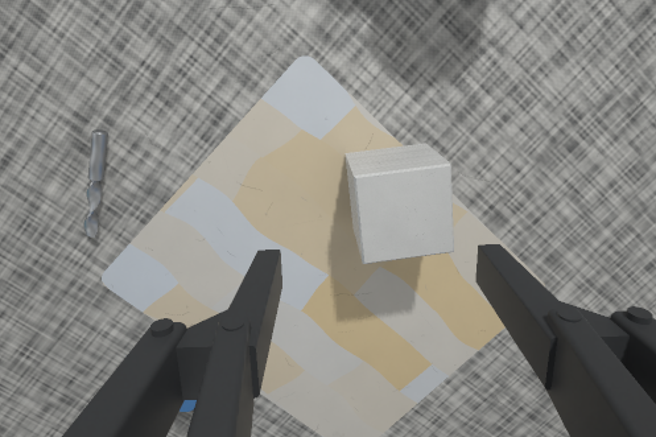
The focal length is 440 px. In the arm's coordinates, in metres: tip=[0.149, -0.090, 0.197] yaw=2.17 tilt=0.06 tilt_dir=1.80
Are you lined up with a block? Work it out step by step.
Block: pixel (400, 202)
Where the gripper would land: (339, 147)
Error right in the image ≈ 0.031 m
Error up in the image ≈ -0.020 m
Image right, in the arm's axes = (cos(yaw), sin(yaw)) = (cos(2.17), sin(2.17)) = (-0.564, 0.826)
Image up, in the arm's axes = (-sin(yaw), cos(yaw)) = (-0.826, -0.564)
Move = error right · image right + error up · image up = 0.031 · (-0.564, 0.826) + (-0.020) · (-0.826, -0.564) = (-0.001, 0.037) m
Target = tip + move = (0.149, -0.090) + (-0.001, 0.037) = (0.148, -0.053) m
Length of the move = √((-0.001)² + 0.037²) = 0.037 m
Lined up (within 0.02 m)? 0.037 ≥ 0.02, so no
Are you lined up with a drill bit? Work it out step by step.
Drill bit: pixel (95, 178)
Where the gripper would land: (339, 147)
Error right in the image ≈ -0.157 m
Error up in the image ≈ -0.012 m
Image right, in the arm's axes = (cos(yaw), sin(yaw)) = (cos(2.17), sin(2.17)) = (-0.564, 0.826)
Image up, in the arm's axes = (-sin(yaw), cos(yaw)) = (-0.826, -0.564)
Move = error right · image right + error up · image up = -0.157 · (-0.564, 0.826) + (-0.012) · (-0.826, -0.564) = (0.098, -0.123) m
Target = tip + move = (0.149, -0.090) + (0.098, -0.123) = (0.247, -0.213) m
Length of the move = √(0.098² + (-0.123)²) = 0.157 m
Lined up (within 0.02 m)? 0.157 ≥ 0.02, so no
